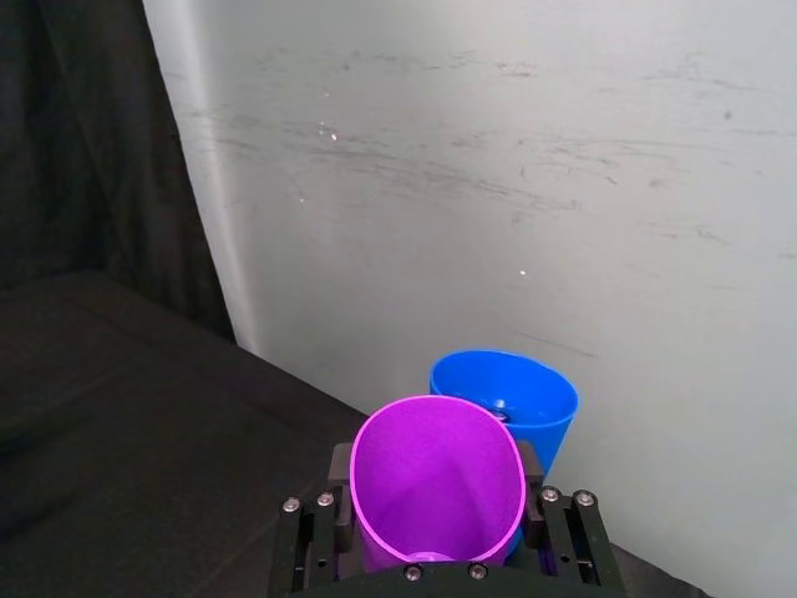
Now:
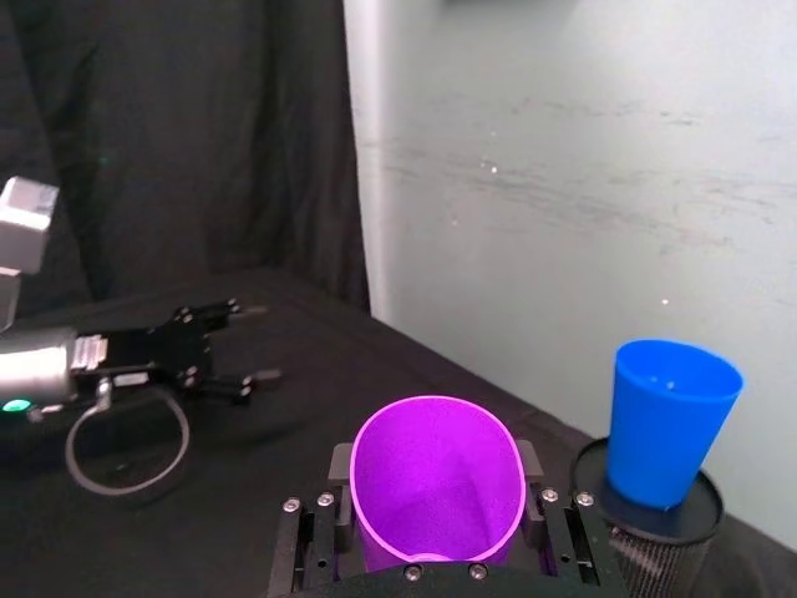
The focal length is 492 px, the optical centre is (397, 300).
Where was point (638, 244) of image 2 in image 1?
[489, 213]
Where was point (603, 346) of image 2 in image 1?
[468, 324]
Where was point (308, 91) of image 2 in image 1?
[98, 50]
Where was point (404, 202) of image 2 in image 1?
[245, 179]
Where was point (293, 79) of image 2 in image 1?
[72, 34]
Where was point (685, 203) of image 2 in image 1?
[531, 165]
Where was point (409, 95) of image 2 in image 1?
[231, 52]
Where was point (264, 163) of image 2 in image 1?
[52, 145]
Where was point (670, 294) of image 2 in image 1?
[527, 265]
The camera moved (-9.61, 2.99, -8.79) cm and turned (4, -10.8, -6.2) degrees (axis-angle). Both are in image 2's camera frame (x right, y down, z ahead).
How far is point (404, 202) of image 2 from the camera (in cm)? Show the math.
In image 1: (245, 179)
Lens distortion: small
Without the rotation = (245, 179) rotated by (-4, 10.8, 6.2) degrees = (355, 209)
Shift in x = 355 - 404 = -49 px
Pixels from centre = 355 - 397 = -42 px
Depth = (focal length * move right - pixels from centre * move ahead) / shift = (492 * (-9.61) - (-42) * (-8.79)) / (-49) = (-4728.12 - 369.18) / (-49) = -5097.3 / (-49) = 104.0 cm
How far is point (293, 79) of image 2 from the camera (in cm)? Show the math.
In image 1: (72, 34)
Lens distortion: small
Without the rotation = (72, 34) rotated by (-4, 10.8, 6.2) degrees = (224, 74)
Shift in x = 224 - 293 = -69 px
Pixels from centre = 224 - 397 = -173 px
Depth = (focal length * move right - pixels from centre * move ahead) / shift = (492 * (-9.61) - (-173) * (-8.79)) / (-69) = (-4728.12 - 1520.67) / (-69) = -6248.79 / (-69) = 90.6 cm
